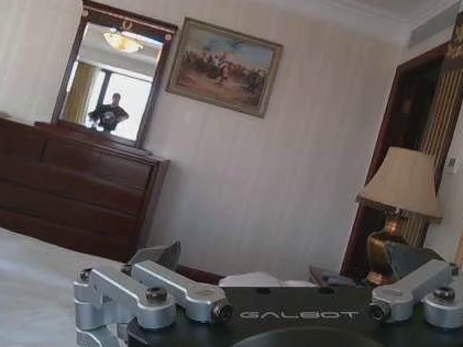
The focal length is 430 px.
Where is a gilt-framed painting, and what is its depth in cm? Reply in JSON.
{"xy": [226, 68], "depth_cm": 344.5}
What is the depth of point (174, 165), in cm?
343.0
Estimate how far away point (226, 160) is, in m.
3.463
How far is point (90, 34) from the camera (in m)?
3.321
